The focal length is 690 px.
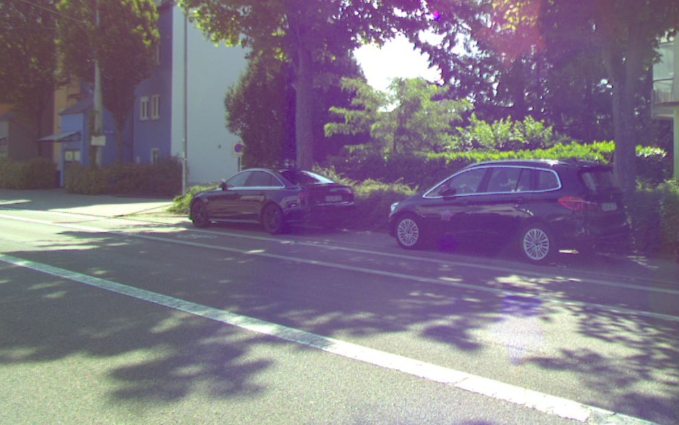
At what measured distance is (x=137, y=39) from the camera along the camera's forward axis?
3247 cm

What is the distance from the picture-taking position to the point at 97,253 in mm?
12045

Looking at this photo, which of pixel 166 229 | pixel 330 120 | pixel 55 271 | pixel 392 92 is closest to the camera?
pixel 55 271

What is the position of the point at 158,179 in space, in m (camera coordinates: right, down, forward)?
(-8.57, -1.60, 34.89)

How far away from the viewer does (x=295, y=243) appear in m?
14.1

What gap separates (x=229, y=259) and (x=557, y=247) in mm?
5084

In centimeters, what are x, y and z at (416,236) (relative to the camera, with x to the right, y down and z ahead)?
(141, 41, 1252)

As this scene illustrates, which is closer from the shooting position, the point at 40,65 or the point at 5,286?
the point at 5,286

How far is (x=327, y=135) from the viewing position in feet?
75.1

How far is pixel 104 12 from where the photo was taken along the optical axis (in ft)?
107

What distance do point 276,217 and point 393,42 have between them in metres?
7.78

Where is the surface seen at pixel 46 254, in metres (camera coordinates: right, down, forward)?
(-4.56, 0.60, 11.85)

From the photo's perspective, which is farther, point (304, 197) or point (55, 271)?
point (304, 197)

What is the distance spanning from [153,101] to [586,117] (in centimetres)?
2256

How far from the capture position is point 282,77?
2572cm

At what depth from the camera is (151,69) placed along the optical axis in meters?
33.5

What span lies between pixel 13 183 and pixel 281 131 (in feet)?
69.5

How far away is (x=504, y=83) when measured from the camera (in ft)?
113

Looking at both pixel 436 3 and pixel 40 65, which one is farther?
pixel 40 65

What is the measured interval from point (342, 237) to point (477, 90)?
68.1 ft

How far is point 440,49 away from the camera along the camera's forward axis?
3552cm

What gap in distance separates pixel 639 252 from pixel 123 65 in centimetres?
2669

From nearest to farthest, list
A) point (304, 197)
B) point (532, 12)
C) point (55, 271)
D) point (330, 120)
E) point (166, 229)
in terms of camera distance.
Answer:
point (55, 271)
point (532, 12)
point (304, 197)
point (166, 229)
point (330, 120)
